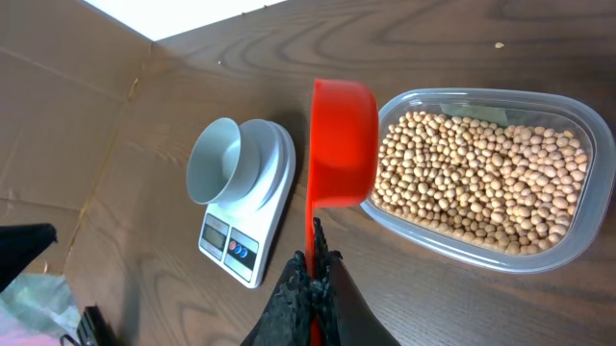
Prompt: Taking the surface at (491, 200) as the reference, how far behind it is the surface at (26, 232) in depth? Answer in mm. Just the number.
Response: 80

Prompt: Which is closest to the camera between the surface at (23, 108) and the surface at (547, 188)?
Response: surface at (547, 188)

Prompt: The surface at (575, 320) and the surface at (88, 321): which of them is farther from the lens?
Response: surface at (88, 321)

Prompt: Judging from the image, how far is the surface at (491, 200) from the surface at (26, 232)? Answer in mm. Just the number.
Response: 431

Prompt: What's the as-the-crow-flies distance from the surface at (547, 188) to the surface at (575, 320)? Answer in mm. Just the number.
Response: 94

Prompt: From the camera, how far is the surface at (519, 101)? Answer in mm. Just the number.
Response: 209

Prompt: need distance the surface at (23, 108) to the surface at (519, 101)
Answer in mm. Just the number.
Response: 1121

